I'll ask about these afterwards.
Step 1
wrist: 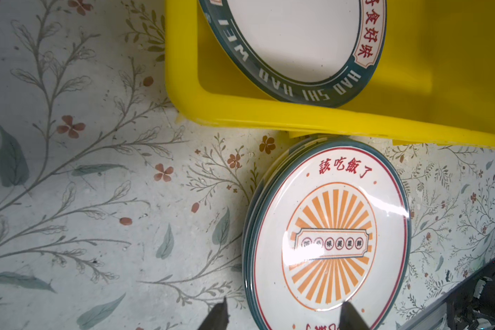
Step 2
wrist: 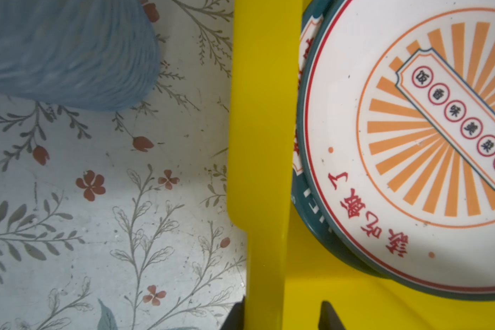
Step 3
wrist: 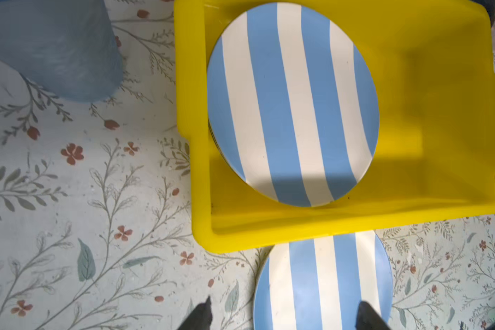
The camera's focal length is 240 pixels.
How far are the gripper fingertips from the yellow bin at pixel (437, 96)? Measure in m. Roughly 0.386 m.
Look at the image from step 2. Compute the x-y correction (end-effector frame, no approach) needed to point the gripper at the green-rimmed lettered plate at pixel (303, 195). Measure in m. Right: 0.015 m, up: 0.015 m.
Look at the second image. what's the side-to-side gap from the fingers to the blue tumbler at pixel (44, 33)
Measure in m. Left: 0.062 m.
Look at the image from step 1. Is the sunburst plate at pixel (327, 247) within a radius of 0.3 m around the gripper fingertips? Yes.
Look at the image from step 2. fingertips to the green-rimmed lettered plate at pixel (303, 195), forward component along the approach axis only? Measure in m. Roughly 0.063 m.
